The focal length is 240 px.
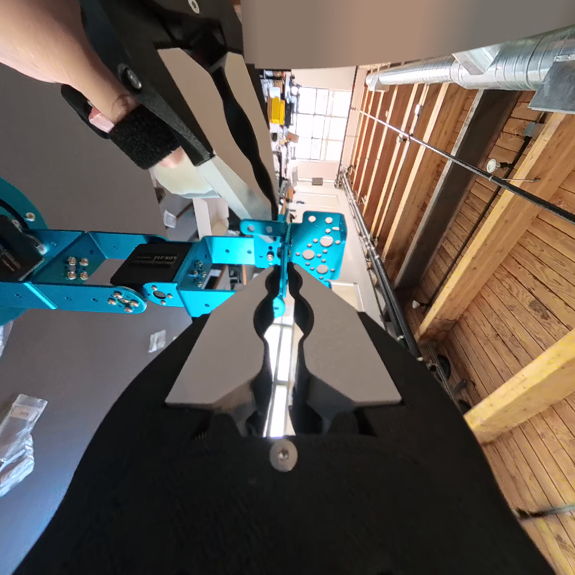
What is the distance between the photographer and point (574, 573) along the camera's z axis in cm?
165.1

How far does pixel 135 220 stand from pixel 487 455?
3.541 m

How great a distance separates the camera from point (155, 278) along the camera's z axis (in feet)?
0.473

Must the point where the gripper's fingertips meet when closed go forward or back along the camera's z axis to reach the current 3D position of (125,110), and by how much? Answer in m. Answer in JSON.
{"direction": "back", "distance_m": 0.044}

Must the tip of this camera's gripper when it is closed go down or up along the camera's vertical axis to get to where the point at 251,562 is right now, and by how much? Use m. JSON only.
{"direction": "down", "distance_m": 0.056}

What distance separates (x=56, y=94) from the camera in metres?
0.287

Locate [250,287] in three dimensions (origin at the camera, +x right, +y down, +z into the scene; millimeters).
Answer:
(-17, 0, 112)

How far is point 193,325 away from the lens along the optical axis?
0.296 feet

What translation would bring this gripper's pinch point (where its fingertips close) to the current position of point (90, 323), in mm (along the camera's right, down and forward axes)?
(-298, 68, 213)

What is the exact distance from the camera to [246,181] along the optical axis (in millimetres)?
132

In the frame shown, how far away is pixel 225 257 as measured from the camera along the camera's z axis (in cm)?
17.8

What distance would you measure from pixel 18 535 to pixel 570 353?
2.465 metres

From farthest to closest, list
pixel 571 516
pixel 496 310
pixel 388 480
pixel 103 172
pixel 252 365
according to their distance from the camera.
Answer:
pixel 496 310
pixel 571 516
pixel 103 172
pixel 252 365
pixel 388 480

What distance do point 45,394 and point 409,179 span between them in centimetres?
484.5

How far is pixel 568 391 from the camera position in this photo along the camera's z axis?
1749 millimetres

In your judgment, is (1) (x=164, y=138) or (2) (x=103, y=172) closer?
(1) (x=164, y=138)

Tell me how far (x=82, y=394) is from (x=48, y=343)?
108 mm

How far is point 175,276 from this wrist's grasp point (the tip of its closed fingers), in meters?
0.066

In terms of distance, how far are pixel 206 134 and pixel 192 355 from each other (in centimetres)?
9.9

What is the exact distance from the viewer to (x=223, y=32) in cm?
12.4

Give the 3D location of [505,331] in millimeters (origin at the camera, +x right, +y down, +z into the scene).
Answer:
(2133, 433, 2365)

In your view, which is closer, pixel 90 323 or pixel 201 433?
pixel 201 433

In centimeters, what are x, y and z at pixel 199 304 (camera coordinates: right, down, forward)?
(-5.3, 1.0, 14.6)

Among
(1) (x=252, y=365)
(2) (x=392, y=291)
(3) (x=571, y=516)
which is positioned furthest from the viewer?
(2) (x=392, y=291)

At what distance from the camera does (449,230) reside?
3.379m

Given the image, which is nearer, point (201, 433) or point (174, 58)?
point (201, 433)

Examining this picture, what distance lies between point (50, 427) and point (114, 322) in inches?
6.28
